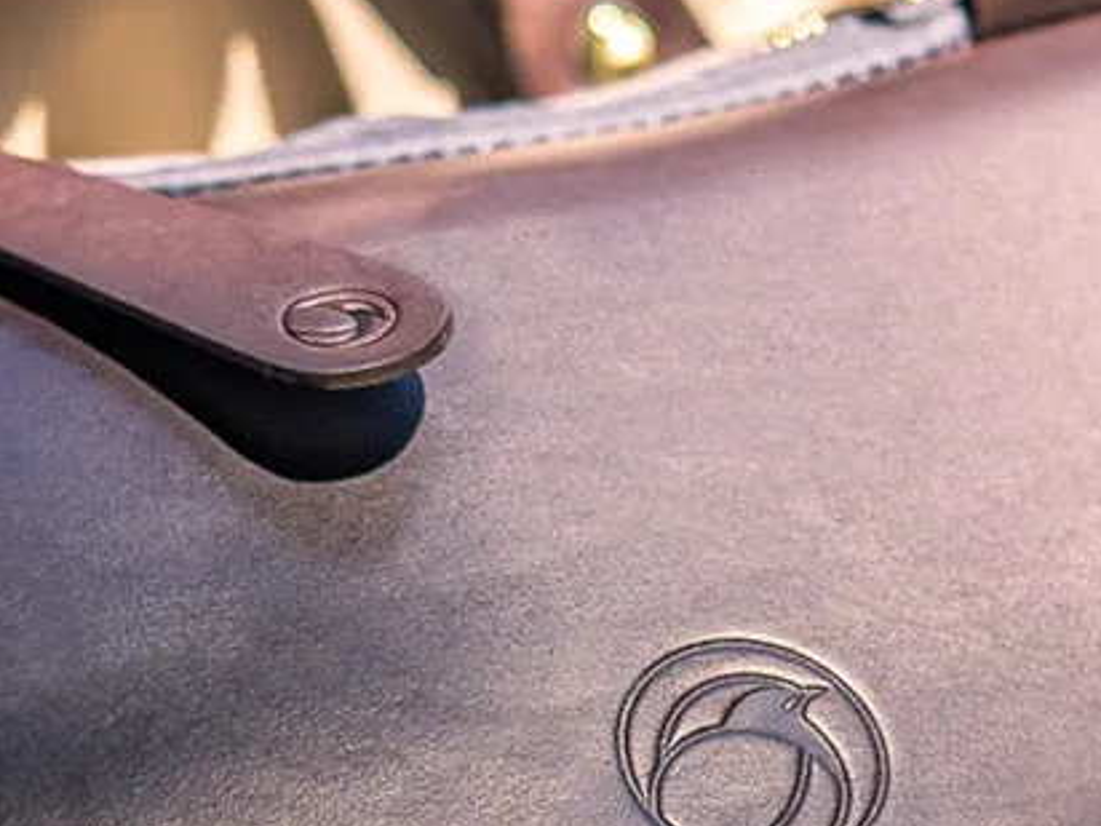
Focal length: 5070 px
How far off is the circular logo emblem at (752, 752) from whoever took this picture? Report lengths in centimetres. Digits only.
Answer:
61.7
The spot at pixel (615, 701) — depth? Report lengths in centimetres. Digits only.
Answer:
61.6
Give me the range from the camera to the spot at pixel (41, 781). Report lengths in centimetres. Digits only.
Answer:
59.7
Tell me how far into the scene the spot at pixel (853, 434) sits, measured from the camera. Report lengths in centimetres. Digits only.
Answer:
64.1
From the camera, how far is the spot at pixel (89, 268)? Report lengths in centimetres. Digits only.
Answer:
62.8
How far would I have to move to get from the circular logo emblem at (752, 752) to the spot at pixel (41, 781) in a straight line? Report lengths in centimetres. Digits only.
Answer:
8.6
